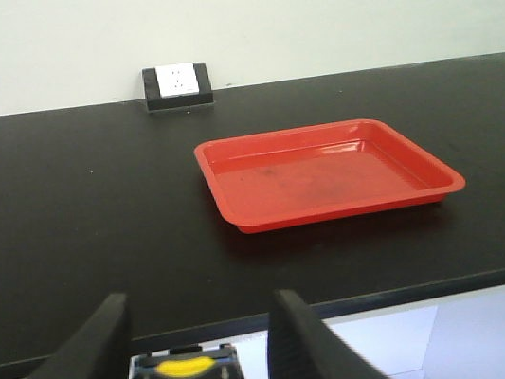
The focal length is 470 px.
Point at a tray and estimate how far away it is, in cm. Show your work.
Location: (320, 172)
Opposite edges: (212, 190), (429, 154)
Size in pixels = √((429 − 212)² + (190 − 154)²) = 220 px
Actual size ≈ 32.6 cm
Distance = focal length × actual size / size in pixels = 470 × 32.6 / 220 = 69.6 cm
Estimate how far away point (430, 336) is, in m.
1.16
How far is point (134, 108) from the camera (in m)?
1.05
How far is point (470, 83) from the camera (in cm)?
102.4
